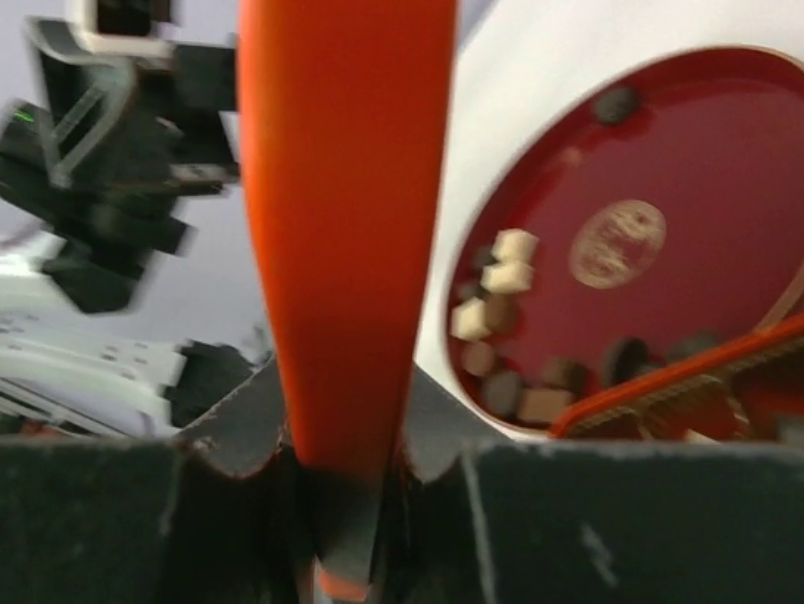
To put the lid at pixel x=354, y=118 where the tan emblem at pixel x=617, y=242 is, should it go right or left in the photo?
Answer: right
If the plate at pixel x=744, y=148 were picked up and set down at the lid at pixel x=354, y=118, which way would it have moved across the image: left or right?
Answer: left
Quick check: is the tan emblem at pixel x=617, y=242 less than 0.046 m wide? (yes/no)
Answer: no
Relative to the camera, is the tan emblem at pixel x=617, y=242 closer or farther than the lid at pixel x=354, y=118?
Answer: farther
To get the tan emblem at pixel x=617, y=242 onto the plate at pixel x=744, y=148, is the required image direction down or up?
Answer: up
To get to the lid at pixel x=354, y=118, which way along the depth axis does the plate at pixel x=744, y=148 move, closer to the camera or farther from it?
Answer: closer
